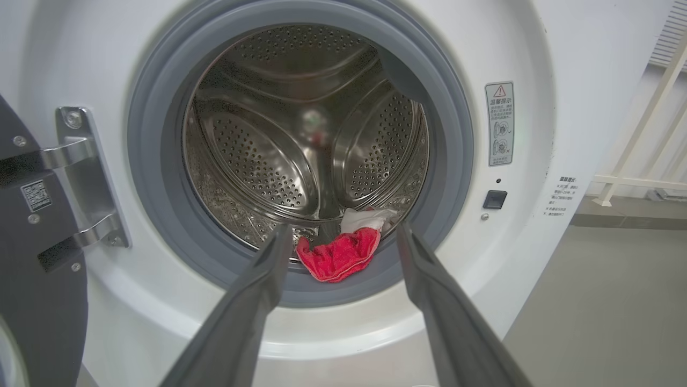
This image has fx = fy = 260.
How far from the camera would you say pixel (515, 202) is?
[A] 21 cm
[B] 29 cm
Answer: B
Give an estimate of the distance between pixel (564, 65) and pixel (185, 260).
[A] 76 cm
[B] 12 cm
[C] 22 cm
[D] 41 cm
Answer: D
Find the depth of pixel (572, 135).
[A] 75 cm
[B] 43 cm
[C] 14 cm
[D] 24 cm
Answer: D
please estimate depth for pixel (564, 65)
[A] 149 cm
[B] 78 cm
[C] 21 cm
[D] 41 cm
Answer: C
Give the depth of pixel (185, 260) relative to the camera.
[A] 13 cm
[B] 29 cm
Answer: B
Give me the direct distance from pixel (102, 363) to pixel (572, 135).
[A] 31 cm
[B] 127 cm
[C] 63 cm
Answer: C
